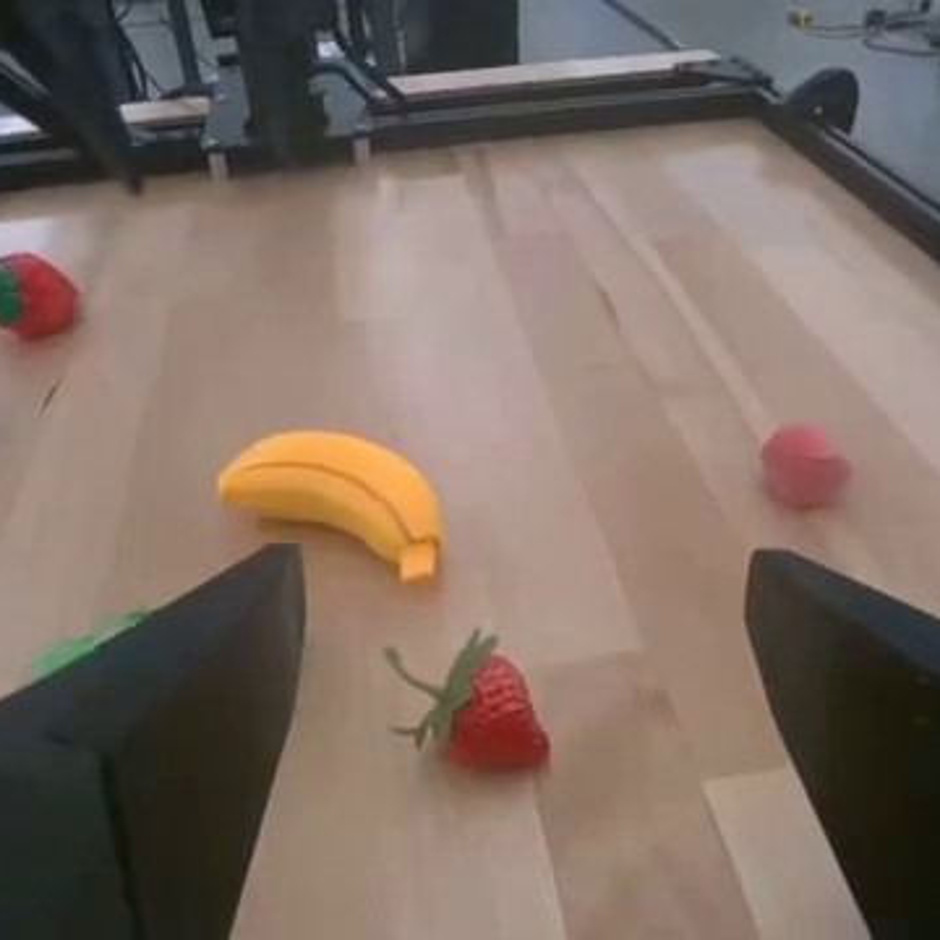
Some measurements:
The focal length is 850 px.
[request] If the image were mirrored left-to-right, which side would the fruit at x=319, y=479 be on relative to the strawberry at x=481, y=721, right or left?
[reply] Right.
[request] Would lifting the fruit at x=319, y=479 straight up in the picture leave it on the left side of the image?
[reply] Yes.
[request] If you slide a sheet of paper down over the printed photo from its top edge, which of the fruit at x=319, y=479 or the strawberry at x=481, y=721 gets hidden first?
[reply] The fruit.
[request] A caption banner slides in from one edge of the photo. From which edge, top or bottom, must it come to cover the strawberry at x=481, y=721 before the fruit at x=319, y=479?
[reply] Bottom.
